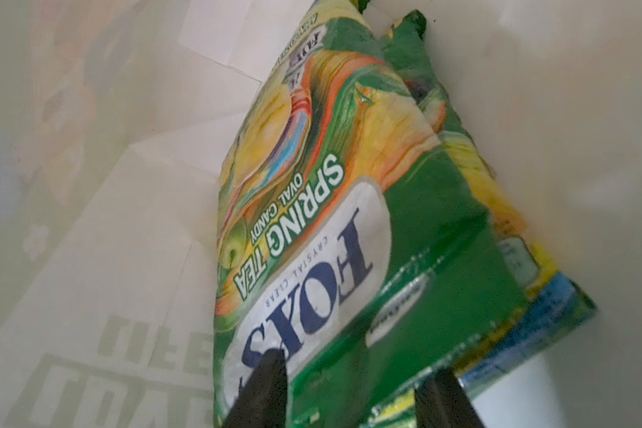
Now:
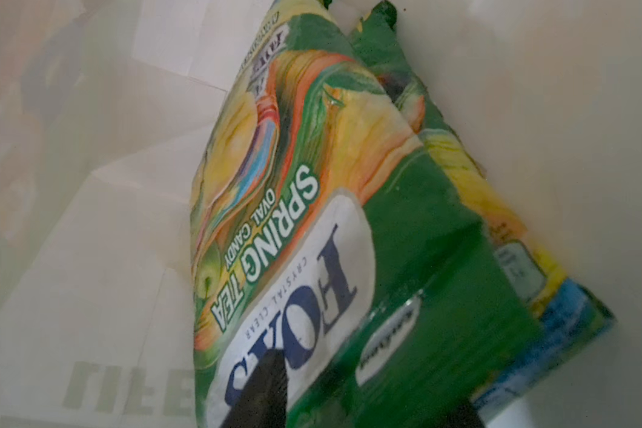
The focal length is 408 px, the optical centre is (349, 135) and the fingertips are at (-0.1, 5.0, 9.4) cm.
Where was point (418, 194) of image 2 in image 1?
[434, 185]
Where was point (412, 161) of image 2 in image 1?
[431, 157]
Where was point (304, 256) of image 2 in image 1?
[325, 236]
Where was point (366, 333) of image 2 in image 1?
[378, 303]
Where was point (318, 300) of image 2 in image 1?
[336, 275]
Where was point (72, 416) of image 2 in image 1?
[104, 362]
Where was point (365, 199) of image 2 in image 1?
[386, 187]
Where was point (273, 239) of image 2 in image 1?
[298, 219]
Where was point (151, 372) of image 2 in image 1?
[175, 332]
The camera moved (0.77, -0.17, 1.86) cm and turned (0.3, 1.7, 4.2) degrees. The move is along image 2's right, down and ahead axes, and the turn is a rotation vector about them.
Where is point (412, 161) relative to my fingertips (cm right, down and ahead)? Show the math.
Same point in image 1: (431, 157)
Lens distortion: small
With the camera's turn undone = (431, 157) rotated by (-0.3, -1.7, -4.2) degrees = (420, 153)
Disparity in x = 420 - 412 = 8 px, too small to triangulate
Estimated depth ≈ 8.9 cm
Right of the camera = (x - centre x) * depth / focal length = (412 - 349) * 8.9 / 408 = 1.4 cm
Down from the camera = (y - centre y) * depth / focal length = (161 - 135) * 8.9 / 408 = 0.6 cm
Offset = (right, down, depth) - fingertips = (1.4, 0.6, 8.9) - (-0.1, 5.0, 9.4) = (1.5, -4.4, -0.5) cm
Is that point where the fingertips would close? no
